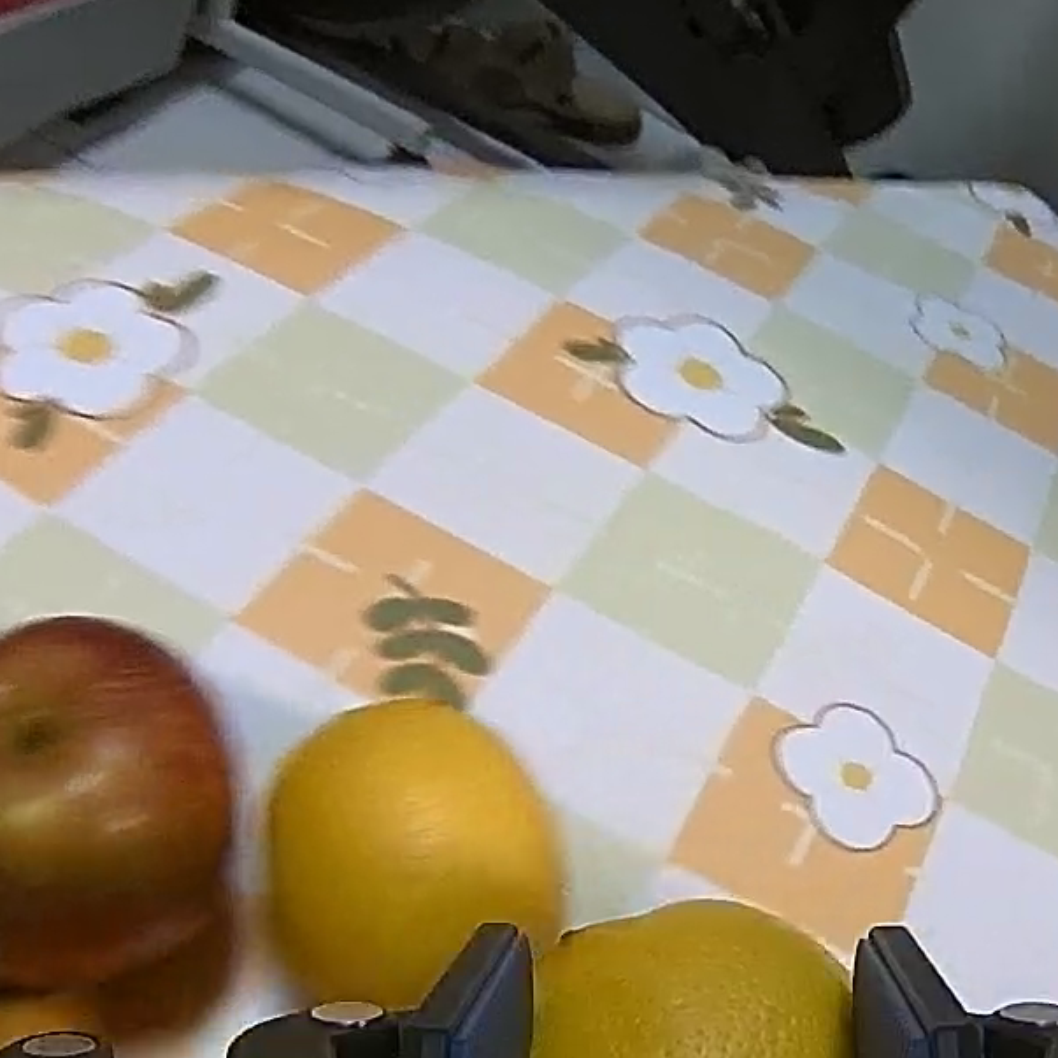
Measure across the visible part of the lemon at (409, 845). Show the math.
Physical size ≈ 5.0 cm
Edges: (271, 903), (537, 793)
Apparent size = √((537 − 271)² + (903 − 793)²) = 288 px
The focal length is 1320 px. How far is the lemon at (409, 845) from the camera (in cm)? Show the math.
Distance from the camera = focal length × physical size ÷ apparent size = 1320 × 5.0 ÷ 288 = 22.9 cm
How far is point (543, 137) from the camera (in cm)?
132.3
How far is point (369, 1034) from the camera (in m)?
0.110
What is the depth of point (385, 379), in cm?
34.9
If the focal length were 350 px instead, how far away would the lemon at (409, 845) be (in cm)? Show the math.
Distance from the camera = focal length × physical size ÷ apparent size = 350 × 5.0 ÷ 288 = 6.1 cm
